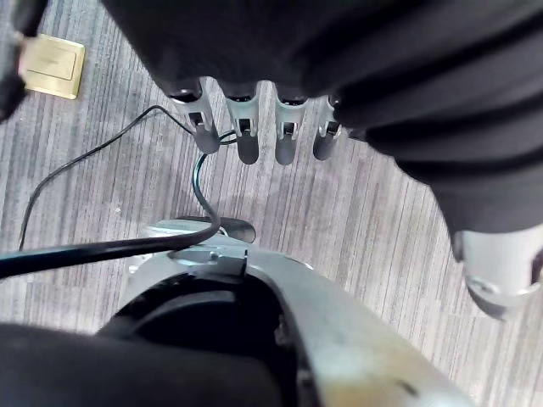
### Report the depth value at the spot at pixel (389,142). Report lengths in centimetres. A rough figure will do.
8 cm

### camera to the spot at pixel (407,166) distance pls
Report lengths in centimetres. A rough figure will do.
8 cm

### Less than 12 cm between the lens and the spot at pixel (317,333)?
Yes

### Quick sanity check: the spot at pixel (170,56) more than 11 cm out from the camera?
No

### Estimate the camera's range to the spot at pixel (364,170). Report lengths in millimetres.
653 mm

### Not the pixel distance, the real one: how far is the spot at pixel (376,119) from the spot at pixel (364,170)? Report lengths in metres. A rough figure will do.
0.62 m

